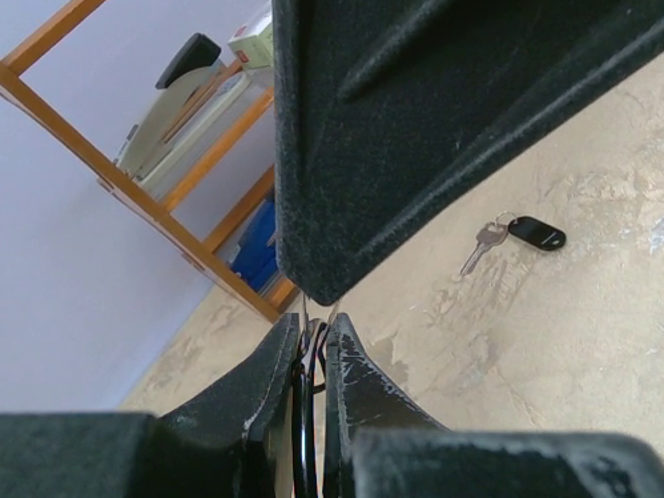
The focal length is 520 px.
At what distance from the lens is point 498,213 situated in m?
0.420

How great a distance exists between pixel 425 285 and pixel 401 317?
0.033 meters

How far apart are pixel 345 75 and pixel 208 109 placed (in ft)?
1.397

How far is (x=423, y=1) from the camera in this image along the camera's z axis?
0.228 ft

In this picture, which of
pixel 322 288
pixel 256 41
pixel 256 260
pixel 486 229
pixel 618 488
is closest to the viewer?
pixel 618 488

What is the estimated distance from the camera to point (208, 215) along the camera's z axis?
2.039 feet

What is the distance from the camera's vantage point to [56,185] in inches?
20.37

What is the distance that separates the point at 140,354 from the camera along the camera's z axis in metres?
0.594

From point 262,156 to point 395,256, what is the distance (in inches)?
10.73

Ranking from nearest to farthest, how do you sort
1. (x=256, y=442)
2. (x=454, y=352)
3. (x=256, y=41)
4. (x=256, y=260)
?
(x=256, y=442) < (x=454, y=352) < (x=256, y=41) < (x=256, y=260)

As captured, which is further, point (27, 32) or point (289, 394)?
point (27, 32)

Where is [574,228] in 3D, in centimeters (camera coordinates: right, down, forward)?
(17.6, -1.5, 36.9)

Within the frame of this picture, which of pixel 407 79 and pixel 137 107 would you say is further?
pixel 137 107

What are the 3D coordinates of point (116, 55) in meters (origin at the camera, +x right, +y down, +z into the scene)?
(-0.221, -0.198, 0.529)

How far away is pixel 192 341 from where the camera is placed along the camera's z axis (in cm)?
55.2

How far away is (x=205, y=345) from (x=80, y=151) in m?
0.251

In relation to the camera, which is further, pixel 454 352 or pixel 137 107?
pixel 137 107

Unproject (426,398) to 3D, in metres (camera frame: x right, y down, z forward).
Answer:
(0.064, 0.101, 0.351)

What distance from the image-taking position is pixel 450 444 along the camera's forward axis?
34mm

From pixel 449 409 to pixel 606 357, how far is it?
0.101 meters

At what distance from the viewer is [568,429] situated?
0.287 meters

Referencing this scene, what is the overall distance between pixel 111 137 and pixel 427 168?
1.742 feet

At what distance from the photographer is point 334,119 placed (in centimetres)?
7.8
